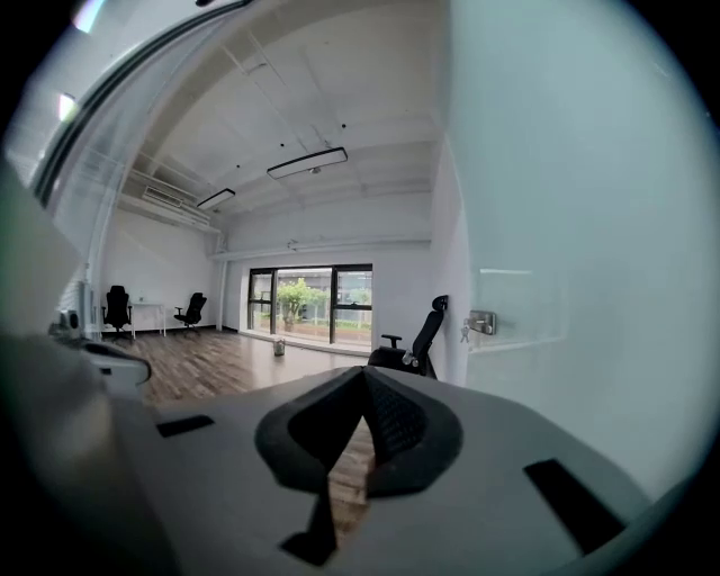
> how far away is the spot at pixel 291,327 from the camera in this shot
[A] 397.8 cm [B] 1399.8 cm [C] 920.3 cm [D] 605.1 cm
[A]
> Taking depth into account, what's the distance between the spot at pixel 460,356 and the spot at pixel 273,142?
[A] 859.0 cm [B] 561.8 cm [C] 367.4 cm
[C]
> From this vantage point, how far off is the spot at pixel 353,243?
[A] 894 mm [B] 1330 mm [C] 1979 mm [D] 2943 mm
[D]
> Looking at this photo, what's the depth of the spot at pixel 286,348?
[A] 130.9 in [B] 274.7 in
[A]
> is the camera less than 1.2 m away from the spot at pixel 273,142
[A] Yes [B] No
[B]
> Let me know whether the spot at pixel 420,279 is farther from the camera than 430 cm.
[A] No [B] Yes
[A]
